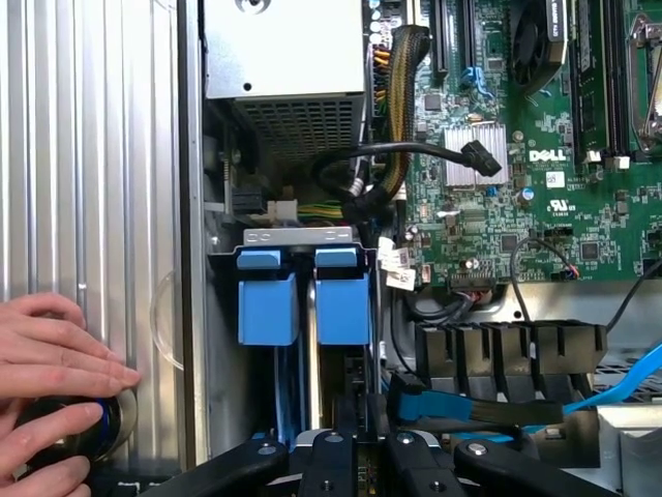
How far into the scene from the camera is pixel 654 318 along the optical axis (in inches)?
12.05

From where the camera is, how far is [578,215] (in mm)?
296

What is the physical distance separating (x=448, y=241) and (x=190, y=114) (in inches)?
8.09

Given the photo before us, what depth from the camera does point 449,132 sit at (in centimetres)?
29.4

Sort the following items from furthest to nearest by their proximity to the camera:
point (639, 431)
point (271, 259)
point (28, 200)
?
point (28, 200)
point (639, 431)
point (271, 259)

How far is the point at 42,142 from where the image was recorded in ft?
1.107

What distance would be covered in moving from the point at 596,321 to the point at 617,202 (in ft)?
0.297

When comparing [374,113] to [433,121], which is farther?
[433,121]

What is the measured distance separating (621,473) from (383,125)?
9.65 inches

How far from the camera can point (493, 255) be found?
0.975 ft

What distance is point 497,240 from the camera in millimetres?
297

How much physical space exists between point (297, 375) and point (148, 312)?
204mm

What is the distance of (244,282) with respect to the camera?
0.165 metres

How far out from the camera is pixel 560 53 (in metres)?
0.231

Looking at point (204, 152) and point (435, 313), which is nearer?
point (204, 152)

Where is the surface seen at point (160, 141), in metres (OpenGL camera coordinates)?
(-0.140, 0.092, -0.334)

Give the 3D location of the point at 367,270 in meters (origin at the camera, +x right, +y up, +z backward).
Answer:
(0.015, -0.007, -0.168)

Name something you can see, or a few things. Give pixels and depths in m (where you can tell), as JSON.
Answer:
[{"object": "case wall", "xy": [196, 208], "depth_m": 0.153}, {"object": "ribbed grey panel", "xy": [93, 154], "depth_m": 0.336}, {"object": "power supply box", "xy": [284, 52], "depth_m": 0.158}, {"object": "flat blue cable", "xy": [621, 383]}, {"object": "drive cage", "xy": [300, 240], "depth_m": 0.165}, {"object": "motherboard", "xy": [548, 154], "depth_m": 0.297}]
